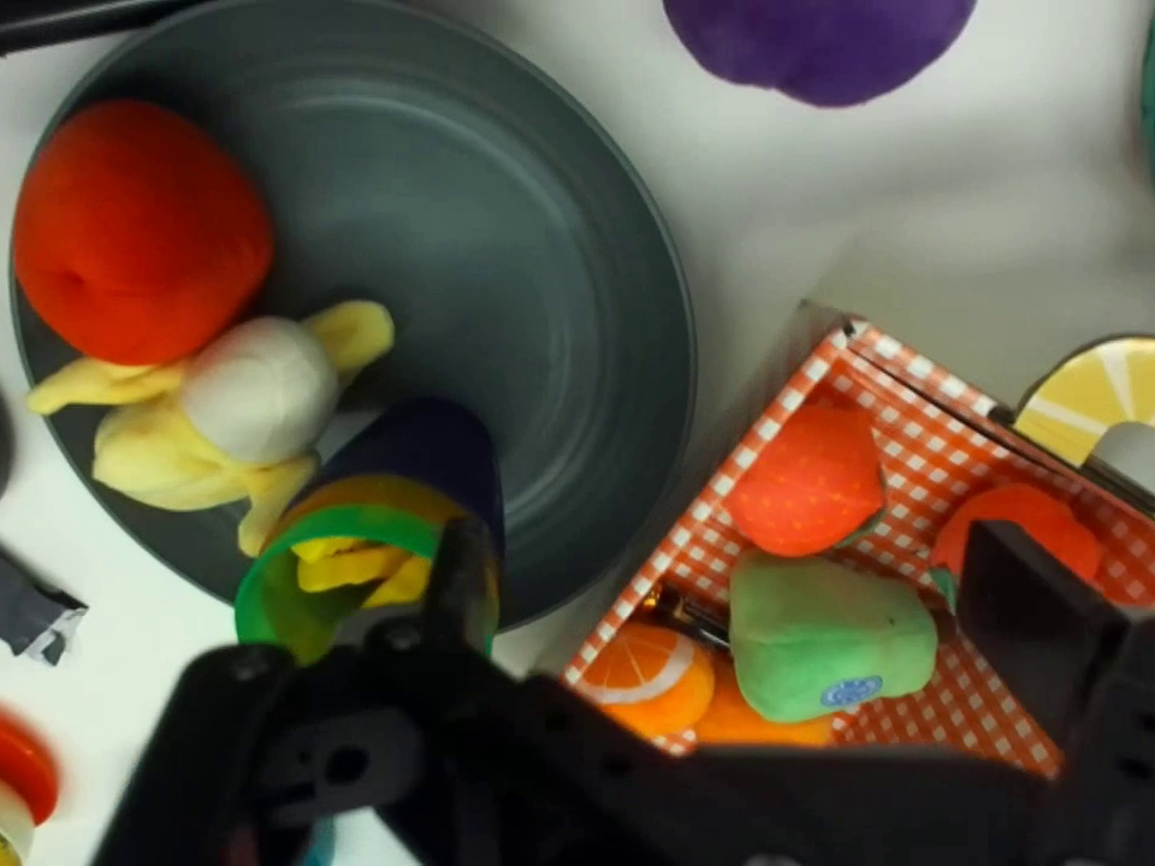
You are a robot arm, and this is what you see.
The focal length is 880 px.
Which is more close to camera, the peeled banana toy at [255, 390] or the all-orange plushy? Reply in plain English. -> Looks like the peeled banana toy.
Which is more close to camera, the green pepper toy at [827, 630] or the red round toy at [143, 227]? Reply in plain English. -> Looks like the red round toy.
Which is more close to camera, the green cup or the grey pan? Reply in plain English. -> Looks like the green cup.
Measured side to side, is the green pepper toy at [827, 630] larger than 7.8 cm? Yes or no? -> No
